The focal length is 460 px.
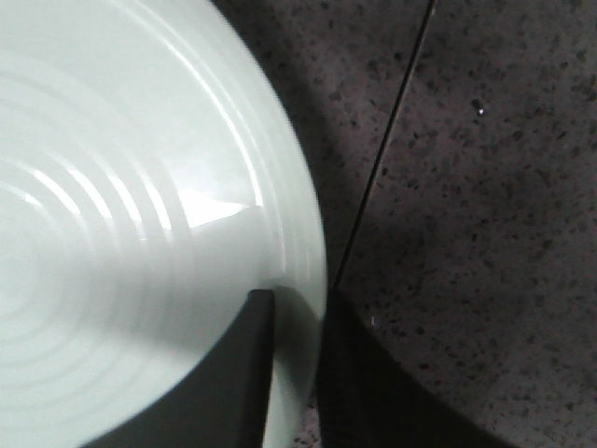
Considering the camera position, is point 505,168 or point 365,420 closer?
point 365,420

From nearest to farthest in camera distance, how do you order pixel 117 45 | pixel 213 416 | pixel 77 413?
pixel 213 416 → pixel 117 45 → pixel 77 413

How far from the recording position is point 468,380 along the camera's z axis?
0.438 feet

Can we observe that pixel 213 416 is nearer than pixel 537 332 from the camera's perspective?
Yes

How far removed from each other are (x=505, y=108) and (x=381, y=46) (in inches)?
1.41

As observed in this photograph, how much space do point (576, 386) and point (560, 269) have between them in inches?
1.41

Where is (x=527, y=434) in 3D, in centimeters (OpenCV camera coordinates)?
(6.8, 6.7, 13.6)

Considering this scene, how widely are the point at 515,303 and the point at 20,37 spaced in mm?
147

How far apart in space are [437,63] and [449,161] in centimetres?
2.5

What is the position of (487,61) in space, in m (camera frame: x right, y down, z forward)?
(0.049, -0.037, 0.118)

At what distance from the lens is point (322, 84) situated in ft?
0.39

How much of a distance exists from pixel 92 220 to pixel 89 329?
0.102ft

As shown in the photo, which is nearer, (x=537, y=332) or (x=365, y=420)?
(x=365, y=420)

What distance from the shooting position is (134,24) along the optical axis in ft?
0.36

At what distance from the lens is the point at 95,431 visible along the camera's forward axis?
0.13 metres

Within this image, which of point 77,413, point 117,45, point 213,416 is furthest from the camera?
point 77,413

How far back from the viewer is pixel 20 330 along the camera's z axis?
13.0 centimetres

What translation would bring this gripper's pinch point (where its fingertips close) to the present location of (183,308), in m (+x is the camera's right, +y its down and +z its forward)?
(-0.031, -0.003, 0.005)

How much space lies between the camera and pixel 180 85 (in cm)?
11.3

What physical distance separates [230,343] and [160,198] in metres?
0.05

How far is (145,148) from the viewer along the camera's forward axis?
11.9cm

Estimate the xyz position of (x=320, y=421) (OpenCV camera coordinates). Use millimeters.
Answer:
(5, 49, 106)

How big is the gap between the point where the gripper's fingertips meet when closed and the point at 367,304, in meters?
0.02

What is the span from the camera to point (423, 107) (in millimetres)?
120

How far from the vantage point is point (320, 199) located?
125mm

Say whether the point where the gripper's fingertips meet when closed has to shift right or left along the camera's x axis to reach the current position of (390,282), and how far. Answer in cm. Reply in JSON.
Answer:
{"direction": "right", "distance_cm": 2.6}

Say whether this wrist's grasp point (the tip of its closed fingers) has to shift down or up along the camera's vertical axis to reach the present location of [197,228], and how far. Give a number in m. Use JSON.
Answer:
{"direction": "up", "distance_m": 0.025}
